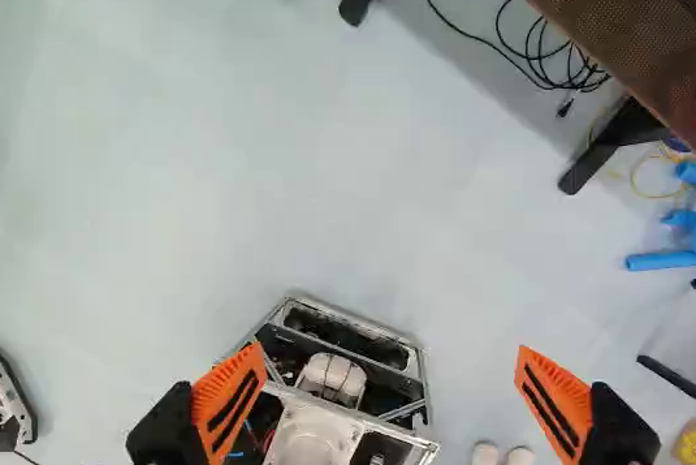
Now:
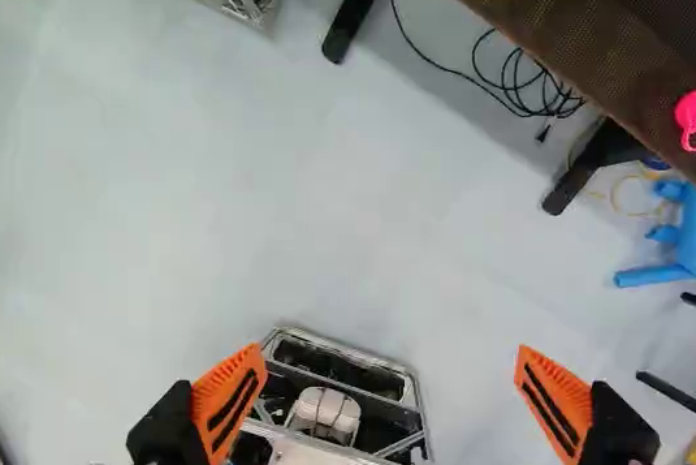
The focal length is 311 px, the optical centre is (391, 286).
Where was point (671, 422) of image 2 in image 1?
[668, 407]
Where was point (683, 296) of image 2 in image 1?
[693, 282]
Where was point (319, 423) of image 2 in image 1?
[327, 387]
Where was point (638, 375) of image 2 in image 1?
[638, 359]
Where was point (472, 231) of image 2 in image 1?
[485, 207]
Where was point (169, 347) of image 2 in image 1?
[185, 309]
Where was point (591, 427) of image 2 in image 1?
on the gripper
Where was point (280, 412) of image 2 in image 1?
[290, 374]
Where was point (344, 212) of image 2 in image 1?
[356, 184]
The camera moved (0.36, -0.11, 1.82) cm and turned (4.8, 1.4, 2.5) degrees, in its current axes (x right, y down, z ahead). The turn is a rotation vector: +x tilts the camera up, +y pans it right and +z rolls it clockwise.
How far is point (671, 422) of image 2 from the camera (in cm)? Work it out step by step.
Same point in image 1: (668, 407)
Lens distortion: small
Without the rotation = (668, 407) rotated by (-4.8, -1.4, -2.5) degrees = (670, 423)
Shift in x = 670 - 671 = -1 px, too small to triangulate
Depth: about 134.1 cm
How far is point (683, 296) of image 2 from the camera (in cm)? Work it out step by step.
Same point in image 1: (693, 282)
Lens distortion: small
Without the rotation = (693, 282) rotated by (-4.8, -1.4, -2.5) degrees = (679, 295)
Shift in x = 679 - 683 = -4 px, too small to triangulate
Depth: about 121.6 cm
